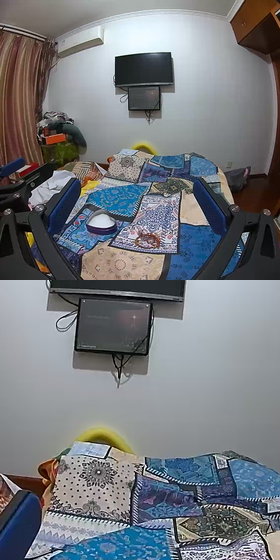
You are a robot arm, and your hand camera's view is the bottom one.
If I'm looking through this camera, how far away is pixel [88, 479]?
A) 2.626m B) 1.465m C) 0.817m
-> C
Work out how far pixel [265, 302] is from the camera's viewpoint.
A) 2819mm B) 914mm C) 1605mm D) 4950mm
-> C
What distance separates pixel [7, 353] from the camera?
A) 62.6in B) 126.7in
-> A
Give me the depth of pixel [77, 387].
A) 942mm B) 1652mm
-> B
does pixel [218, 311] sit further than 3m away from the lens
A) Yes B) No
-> B
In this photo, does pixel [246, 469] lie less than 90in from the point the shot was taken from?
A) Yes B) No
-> A
